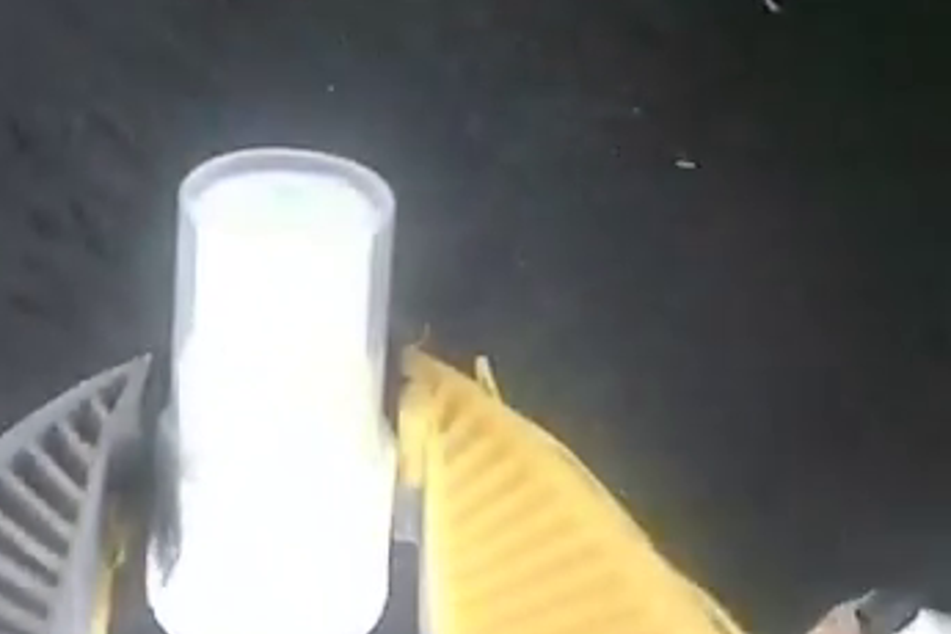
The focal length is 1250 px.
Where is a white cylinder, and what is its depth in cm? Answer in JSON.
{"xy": [274, 585], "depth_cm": 12.2}
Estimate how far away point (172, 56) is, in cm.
21.0
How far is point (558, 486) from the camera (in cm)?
11.3
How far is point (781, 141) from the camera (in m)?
0.209
